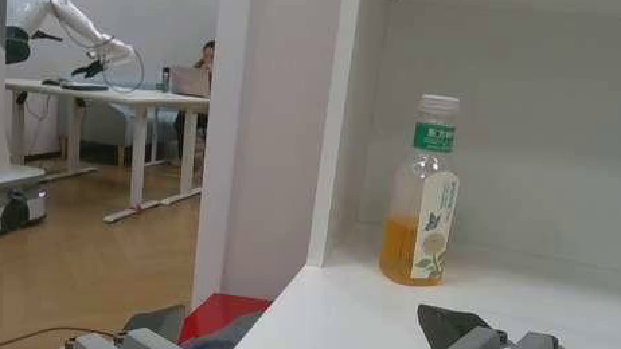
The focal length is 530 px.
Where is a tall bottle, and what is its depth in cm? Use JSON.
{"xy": [418, 222], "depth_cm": 55.3}
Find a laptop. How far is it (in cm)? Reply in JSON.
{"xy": [188, 81], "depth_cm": 441.1}
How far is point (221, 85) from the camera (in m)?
0.842
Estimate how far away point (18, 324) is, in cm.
187.1
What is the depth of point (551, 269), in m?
0.688
